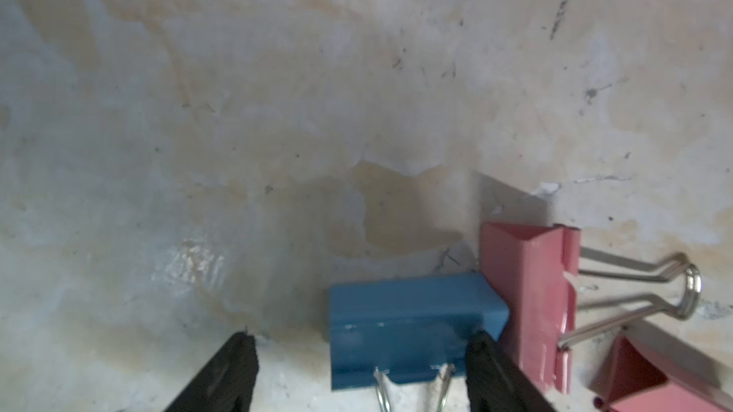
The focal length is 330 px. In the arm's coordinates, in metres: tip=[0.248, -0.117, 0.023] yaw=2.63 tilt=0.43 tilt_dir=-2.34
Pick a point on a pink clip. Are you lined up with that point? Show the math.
Pink clip: pixel (530, 297)
Spot straight below the gripper: (367, 346)
Offset right in the picture ≈ 0.045 m
Offset up in the picture ≈ 0.015 m
Picture right, in the arm's axes = (cos(yaw), sin(yaw)) = (cos(2.63), sin(2.63)) = (-0.872, 0.490)
Picture up, in the arm's axes = (-sin(yaw), cos(yaw)) = (-0.490, -0.872)
Move = offset right × picture right + offset up × picture up = 0.045 × (-0.872, 0.490) + 0.015 × (-0.490, -0.872) = (-0.047, 0.009) m
New position = tip + move = (0.248, -0.117) + (-0.047, 0.009) = (0.201, -0.108) m
Length of the move = √((-0.047)² + 0.009²) = 0.048 m
Lined up (within 0.02 m)? 0.048 ≥ 0.02, so no
